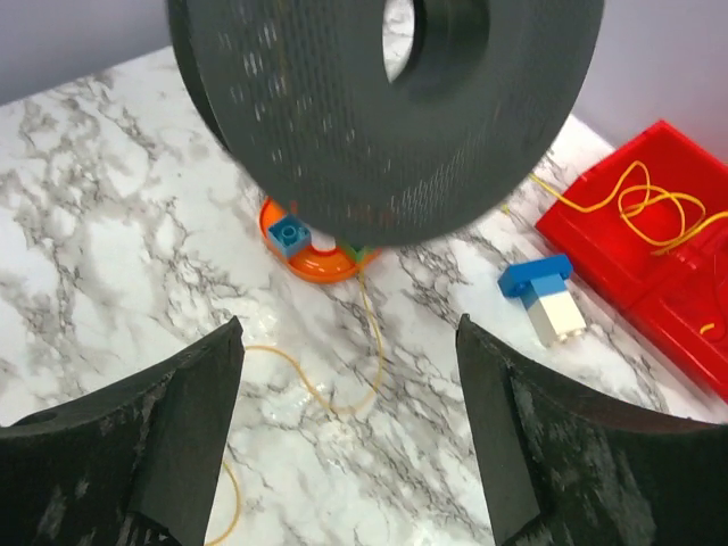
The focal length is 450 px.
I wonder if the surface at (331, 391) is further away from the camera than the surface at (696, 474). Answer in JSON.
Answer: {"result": true}
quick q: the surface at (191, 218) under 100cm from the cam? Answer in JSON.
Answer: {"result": true}
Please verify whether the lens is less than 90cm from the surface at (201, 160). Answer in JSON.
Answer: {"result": true}
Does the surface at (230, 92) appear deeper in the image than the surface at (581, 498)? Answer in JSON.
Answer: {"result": true}
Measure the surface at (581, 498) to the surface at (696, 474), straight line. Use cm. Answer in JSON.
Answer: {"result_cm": 2.2}
